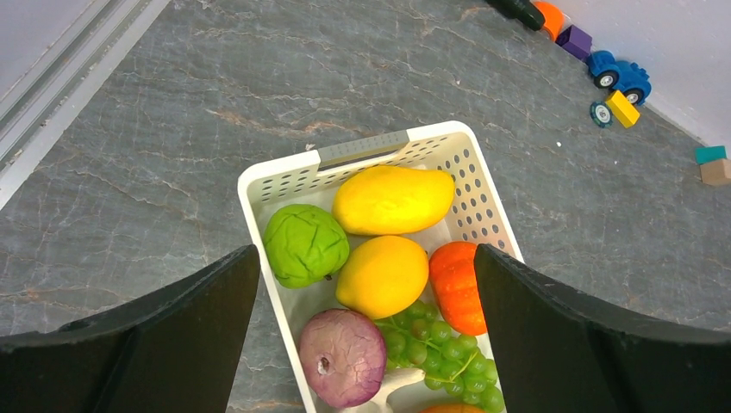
To grasp the yellow mango at column 394, row 200, the gripper must open about 6.1 cm.
From one end to the other, the yellow mango at column 394, row 200 is roughly 11.1 cm.
Measured point to point, the basket at column 300, row 178 and the orange pumpkin at column 452, row 280 are 15.1 cm apart.
